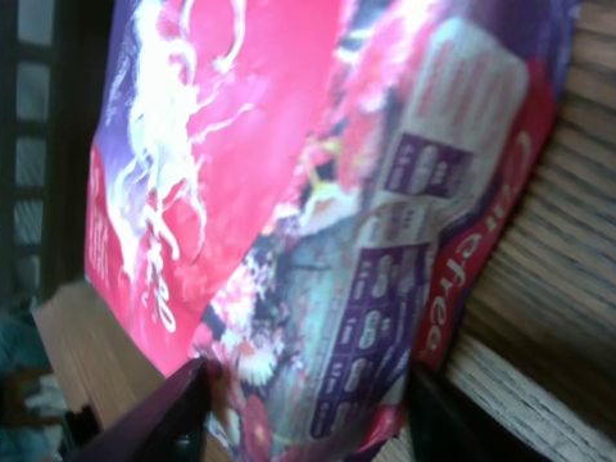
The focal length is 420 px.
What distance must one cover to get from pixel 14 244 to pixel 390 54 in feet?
0.802

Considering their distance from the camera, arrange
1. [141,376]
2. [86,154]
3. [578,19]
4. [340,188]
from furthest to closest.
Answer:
[141,376] → [86,154] → [578,19] → [340,188]

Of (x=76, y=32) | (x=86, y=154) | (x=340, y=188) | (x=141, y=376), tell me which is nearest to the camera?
(x=340, y=188)

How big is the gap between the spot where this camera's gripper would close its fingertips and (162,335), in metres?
0.037

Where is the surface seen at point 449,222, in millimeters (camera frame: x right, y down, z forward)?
(25, -1, 74)

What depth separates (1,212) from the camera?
0.704ft

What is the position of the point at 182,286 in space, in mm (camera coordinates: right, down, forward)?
(-27, 12, 91)

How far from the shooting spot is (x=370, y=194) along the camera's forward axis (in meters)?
0.064

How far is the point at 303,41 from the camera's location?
0.068 meters

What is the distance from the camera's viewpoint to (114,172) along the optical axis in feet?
0.361

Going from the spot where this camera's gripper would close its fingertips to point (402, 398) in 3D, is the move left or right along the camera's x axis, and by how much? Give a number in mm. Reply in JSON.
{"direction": "right", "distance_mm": 21}

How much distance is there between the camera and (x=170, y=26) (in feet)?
0.286

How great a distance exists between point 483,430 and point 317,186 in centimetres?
4.5

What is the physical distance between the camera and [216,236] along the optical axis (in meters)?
0.082

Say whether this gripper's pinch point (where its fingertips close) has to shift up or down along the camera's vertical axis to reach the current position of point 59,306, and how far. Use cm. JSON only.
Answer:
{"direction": "down", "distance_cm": 3.5}

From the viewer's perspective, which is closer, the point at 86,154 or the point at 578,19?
the point at 578,19

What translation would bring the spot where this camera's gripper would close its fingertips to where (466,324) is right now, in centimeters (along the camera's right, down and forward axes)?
(4.2, -1.0, 1.4)

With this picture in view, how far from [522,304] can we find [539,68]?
54 mm

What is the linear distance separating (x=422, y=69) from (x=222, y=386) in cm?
6.9

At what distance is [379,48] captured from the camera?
61mm

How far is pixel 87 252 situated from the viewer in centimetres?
13.6

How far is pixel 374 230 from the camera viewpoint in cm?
6.7

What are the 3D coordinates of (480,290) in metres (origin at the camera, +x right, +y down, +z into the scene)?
(0.044, 0.015, 0.106)

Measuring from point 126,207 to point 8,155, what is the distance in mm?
145

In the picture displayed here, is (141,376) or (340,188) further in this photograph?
(141,376)
